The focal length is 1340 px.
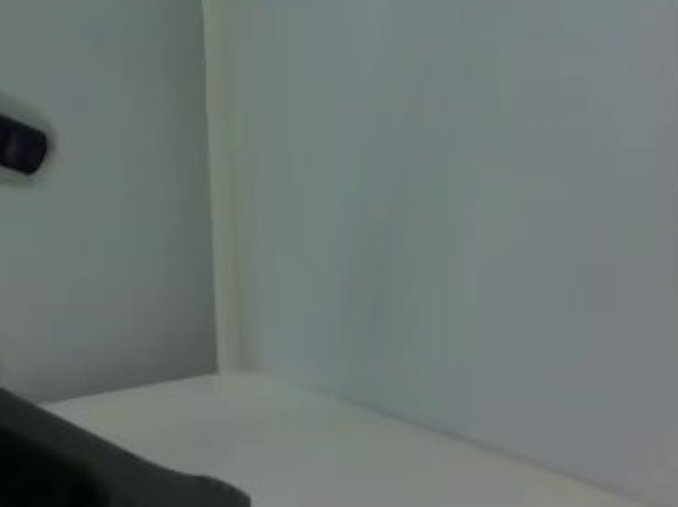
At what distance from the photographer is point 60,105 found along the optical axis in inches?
33.86

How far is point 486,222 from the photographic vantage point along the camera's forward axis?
72.9cm

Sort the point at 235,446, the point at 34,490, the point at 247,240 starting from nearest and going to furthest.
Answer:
the point at 34,490 → the point at 235,446 → the point at 247,240

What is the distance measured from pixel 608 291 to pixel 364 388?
0.23 meters

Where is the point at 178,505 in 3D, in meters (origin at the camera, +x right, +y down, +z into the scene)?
(-0.045, 0.071, 0.380)

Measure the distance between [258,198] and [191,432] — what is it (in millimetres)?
176

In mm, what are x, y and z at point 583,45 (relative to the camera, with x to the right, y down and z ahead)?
(115, -99, 649)

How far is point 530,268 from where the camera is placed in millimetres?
705

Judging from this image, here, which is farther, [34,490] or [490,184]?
[490,184]

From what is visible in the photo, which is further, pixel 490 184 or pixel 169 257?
pixel 169 257

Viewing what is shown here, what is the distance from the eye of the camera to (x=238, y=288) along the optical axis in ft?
3.12

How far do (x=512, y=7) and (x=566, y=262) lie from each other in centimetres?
13.0

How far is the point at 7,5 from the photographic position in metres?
0.82

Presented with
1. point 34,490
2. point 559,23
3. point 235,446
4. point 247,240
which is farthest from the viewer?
point 247,240

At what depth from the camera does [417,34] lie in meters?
0.75

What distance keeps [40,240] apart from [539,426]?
34.6 cm

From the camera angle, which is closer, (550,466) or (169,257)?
(550,466)

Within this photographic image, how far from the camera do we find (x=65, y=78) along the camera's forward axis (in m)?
0.86

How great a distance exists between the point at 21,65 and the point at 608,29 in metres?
0.38

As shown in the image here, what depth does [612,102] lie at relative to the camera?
64.1cm

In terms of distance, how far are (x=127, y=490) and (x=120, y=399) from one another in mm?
532

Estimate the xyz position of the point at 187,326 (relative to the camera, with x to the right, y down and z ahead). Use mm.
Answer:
(-107, 52, 950)

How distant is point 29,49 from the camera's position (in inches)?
33.06
